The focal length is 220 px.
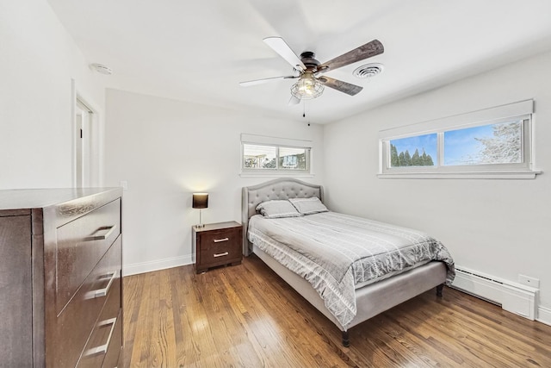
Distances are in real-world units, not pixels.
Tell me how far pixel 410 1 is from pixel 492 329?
2.66m

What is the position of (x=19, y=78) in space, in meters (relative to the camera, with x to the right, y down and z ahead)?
(-1.32, -0.54, 1.11)

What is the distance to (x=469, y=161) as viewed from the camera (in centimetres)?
250

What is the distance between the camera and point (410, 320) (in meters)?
1.99

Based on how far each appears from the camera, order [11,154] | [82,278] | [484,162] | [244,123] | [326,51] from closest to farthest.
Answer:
[82,278] → [11,154] → [326,51] → [484,162] → [244,123]

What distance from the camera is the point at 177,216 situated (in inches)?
123

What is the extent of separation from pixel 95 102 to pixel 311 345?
10.3ft

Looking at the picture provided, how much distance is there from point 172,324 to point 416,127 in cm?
357

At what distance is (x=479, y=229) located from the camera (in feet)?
7.74

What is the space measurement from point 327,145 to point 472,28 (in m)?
2.86

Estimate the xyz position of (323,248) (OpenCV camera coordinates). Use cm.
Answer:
(43, 59, 197)

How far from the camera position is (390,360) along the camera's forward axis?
5.14 ft

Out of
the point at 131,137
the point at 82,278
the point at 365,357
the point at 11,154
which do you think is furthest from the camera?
the point at 131,137

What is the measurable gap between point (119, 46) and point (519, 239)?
4103 millimetres

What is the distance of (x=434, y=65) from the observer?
2.17 m

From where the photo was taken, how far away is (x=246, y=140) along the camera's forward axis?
12.0 feet

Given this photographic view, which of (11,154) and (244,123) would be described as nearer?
(11,154)

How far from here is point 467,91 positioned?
2.42 meters

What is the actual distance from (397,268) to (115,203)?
219 centimetres

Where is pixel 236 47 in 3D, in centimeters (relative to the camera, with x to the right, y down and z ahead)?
(-34, -117, 186)

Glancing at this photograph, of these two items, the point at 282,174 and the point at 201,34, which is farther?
the point at 282,174

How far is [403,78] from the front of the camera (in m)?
2.44

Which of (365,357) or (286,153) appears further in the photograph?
(286,153)
